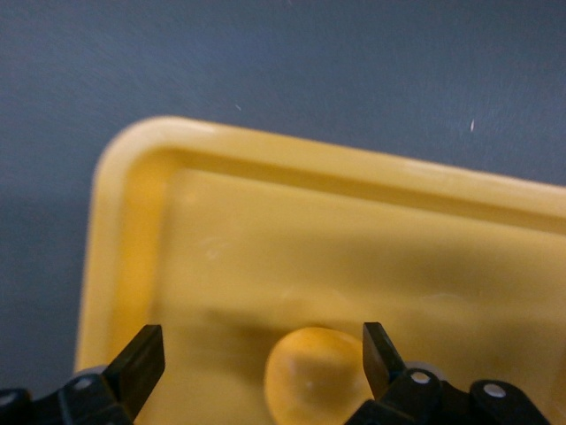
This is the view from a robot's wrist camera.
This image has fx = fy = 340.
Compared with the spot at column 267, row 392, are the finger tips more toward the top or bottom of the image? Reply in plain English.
The finger tips are nearer the top of the image than the spot at column 267, row 392.
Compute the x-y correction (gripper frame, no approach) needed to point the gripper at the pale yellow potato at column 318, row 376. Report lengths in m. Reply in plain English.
To center the pale yellow potato at column 318, row 376 on the tool axis, the gripper moves 0.029m right and 0.032m down.
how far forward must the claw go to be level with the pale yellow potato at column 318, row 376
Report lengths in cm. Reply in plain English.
Measured along the approach axis, the fingertips are short of the pale yellow potato at column 318, row 376 by 2.8cm.
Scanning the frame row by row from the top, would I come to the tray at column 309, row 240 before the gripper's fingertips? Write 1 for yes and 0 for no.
1.
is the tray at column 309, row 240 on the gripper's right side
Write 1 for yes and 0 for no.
1
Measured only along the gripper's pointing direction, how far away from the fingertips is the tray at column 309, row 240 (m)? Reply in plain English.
The approach depth from the fingertips to the tray at column 309, row 240 is about 0.038m.
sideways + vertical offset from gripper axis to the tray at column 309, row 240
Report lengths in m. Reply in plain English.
Aligning the claw with the tray at column 309, row 240 in gripper coordinates takes 0.024m right and 0.045m up.
